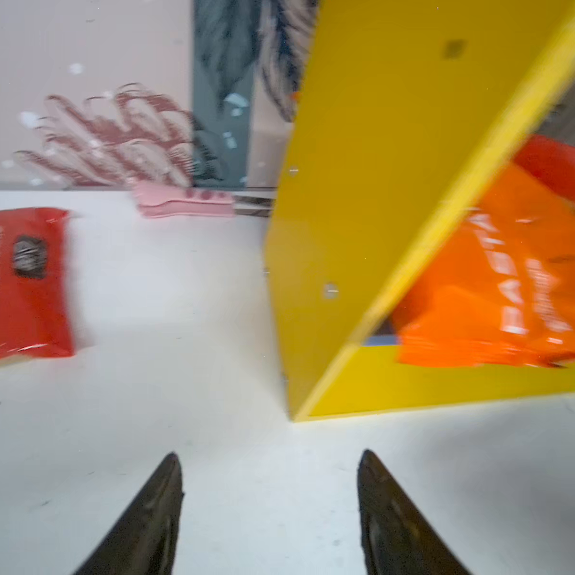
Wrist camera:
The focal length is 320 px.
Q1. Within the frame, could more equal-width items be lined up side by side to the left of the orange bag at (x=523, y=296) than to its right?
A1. Yes

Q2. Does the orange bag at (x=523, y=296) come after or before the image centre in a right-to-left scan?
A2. Before

